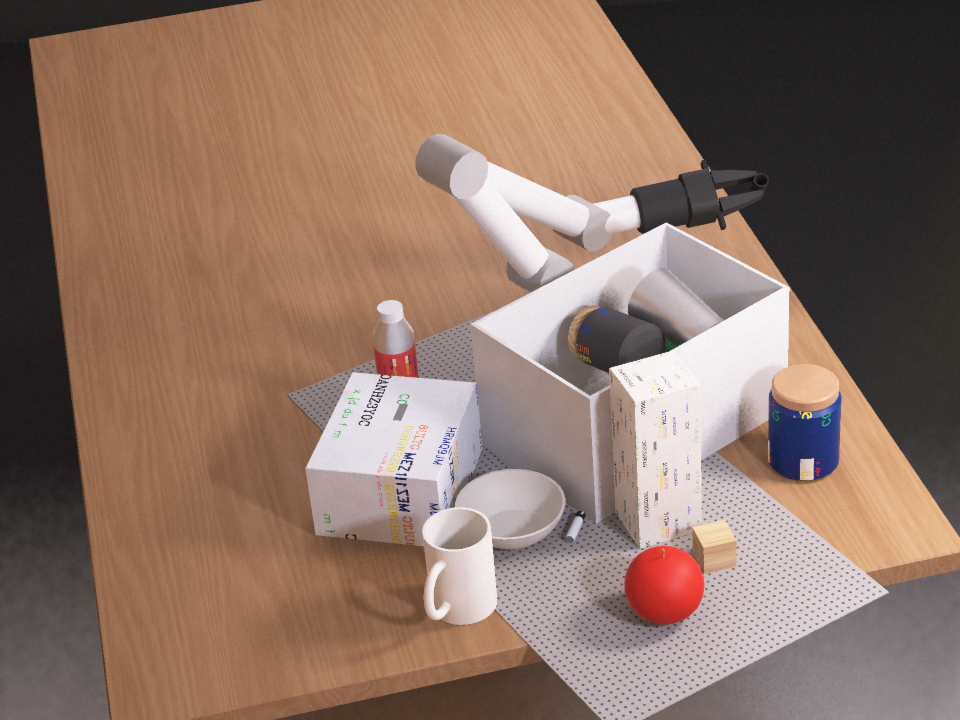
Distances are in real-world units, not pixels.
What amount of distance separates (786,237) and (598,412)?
7.041 feet

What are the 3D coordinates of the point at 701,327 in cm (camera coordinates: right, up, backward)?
(24.7, 3.6, -227.5)

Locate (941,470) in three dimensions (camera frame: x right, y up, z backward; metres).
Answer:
(0.807, -0.193, -3.568)

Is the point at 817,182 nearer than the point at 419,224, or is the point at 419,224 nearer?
the point at 419,224

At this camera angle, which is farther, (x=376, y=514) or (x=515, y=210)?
(x=515, y=210)

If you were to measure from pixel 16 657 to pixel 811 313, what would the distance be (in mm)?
1655

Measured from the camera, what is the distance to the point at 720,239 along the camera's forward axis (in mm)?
2703

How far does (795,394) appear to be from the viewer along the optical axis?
7.297ft

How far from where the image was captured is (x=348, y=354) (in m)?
2.547

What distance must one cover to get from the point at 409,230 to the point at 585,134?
1.129ft

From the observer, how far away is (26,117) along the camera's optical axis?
16.116 ft

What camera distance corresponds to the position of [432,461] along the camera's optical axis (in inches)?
86.54

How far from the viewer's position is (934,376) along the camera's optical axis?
3794 mm

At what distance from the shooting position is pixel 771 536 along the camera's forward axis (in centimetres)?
220.3

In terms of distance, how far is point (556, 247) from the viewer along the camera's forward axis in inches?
106.93

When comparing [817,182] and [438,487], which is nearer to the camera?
[438,487]

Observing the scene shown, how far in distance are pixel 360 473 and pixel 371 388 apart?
154 mm
